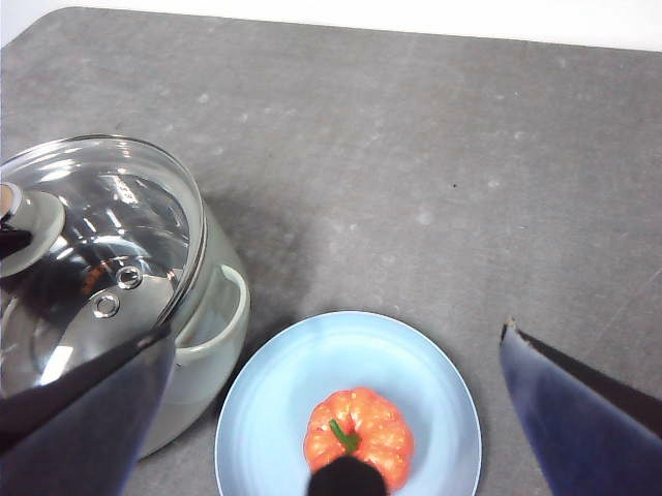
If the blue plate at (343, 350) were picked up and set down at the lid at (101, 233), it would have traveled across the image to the left.
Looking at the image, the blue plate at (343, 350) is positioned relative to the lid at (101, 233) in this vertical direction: down.
